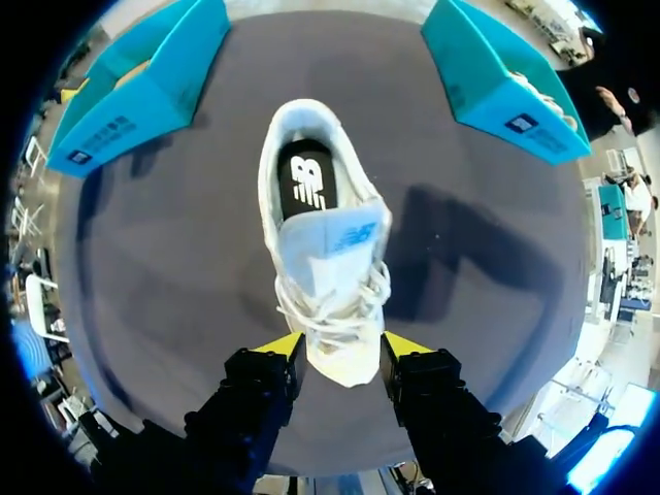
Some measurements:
Of pixel [325, 345] and pixel [463, 363], the more remote from the camera is pixel [463, 363].
Taking depth into account, pixel [463, 363] and pixel [325, 345] are 260 mm apart.
The depth of pixel [468, 100] is 230 mm.
The distance from pixel [228, 352] to pixel [394, 273] is 241 mm.
Measured from the camera, the farther of pixel [500, 156] and pixel [228, 352] is pixel [500, 156].
As the crow flies, pixel [468, 100] to pixel [500, 156] is 127 mm.
